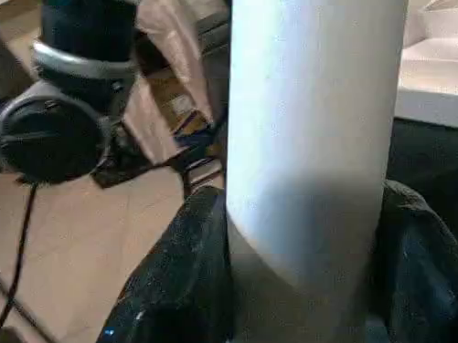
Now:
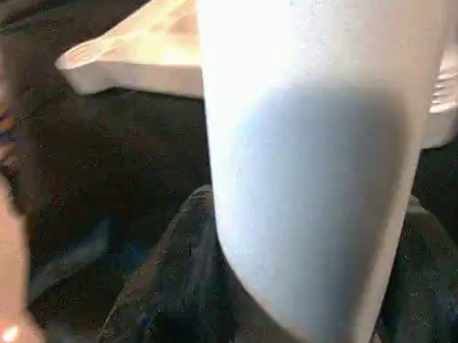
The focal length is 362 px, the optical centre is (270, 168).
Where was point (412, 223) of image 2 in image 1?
on the gripper
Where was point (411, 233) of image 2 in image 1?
on the gripper
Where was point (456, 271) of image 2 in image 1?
on the gripper
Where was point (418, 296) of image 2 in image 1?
on the gripper
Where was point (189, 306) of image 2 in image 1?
on the gripper
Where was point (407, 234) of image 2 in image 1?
on the gripper
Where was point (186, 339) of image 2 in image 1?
on the gripper
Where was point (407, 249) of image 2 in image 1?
on the gripper
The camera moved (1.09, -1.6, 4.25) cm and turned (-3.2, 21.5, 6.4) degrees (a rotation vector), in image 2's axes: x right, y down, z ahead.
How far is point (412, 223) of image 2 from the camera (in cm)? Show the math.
In image 1: it moves with the camera, so can't triangulate
Depth ≈ 8.1 cm
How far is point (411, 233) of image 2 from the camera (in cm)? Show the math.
In image 1: it moves with the camera, so can't triangulate
Depth ≈ 7.9 cm
